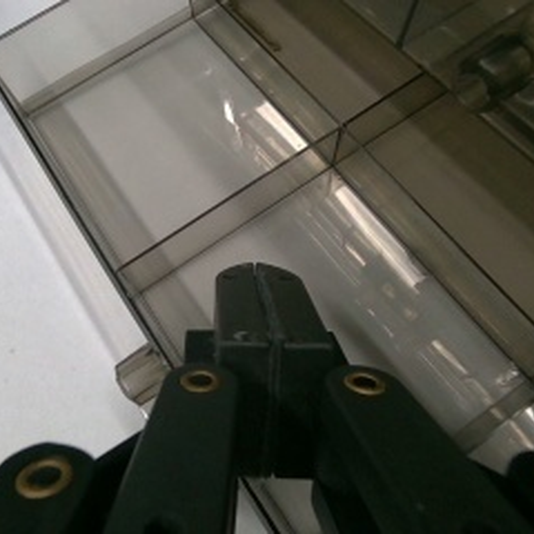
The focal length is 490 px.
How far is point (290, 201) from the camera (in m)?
0.135
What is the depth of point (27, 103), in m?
0.159
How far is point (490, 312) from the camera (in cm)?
11.8
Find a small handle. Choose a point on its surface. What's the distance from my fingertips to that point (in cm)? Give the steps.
Where the fingertips would meet: at (244, 295), depth ≈ 11.2 cm
Small handle: at (139, 372), depth ≈ 12.2 cm
Forward = object depth − fingertip depth = 12.2 − 11.2 = 1.0 cm
Right of the fingertips ≈ -2.6 cm
Down from the fingertips ≈ 2.0 cm
Total distance = √(forward² + right² + down²) = √(1.0² + (-2.6)² + 2.0²) = 3.4 cm
